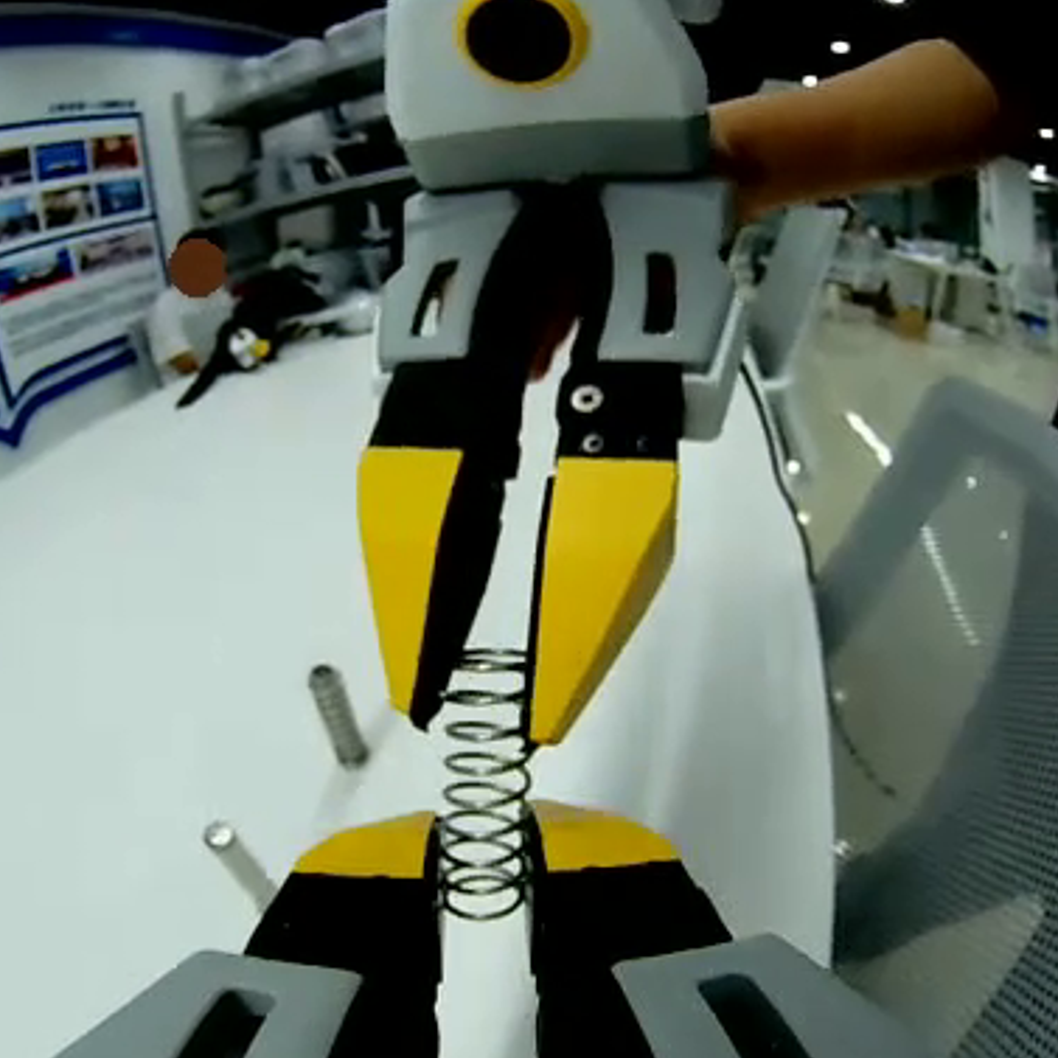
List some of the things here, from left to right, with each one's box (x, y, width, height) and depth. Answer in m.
- gray shelf: [191, 51, 193, 78]; 2.065 m
- metal cylinder: [202, 819, 76, 93]; 0.173 m
- gray shelf: [202, 166, 213, 64]; 2.056 m
- metal cylinder: [309, 665, 61, 104]; 0.245 m
- gray mesh chair: [746, 205, 99, 264]; 0.960 m

